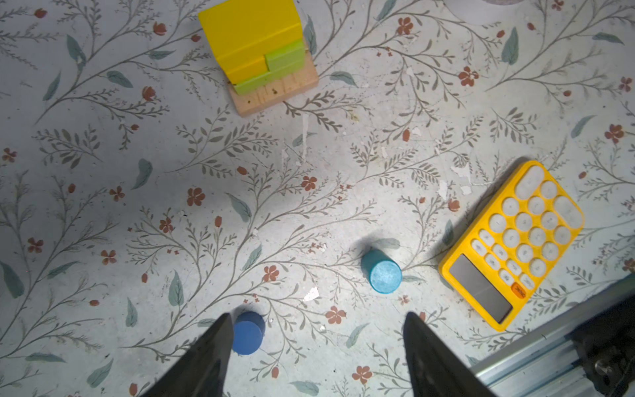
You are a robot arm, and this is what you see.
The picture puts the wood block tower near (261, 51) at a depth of 15 centimeters.
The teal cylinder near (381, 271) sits 19 centimeters from the camera.
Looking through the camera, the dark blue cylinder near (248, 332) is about 20 centimeters away.
